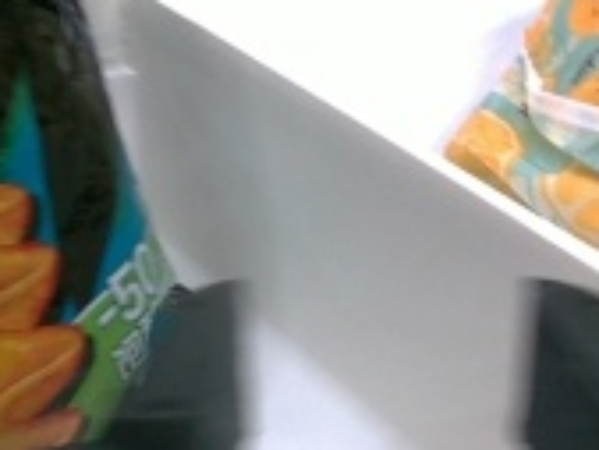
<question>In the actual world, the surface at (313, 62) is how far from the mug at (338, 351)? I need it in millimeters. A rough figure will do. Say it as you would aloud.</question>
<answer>not in this picture</answer>
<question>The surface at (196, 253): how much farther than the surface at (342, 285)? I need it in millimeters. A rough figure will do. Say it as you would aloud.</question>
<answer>forty-seven millimetres</answer>
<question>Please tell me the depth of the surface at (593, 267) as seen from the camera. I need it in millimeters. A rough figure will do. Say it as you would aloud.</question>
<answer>one hundred forty millimetres</answer>
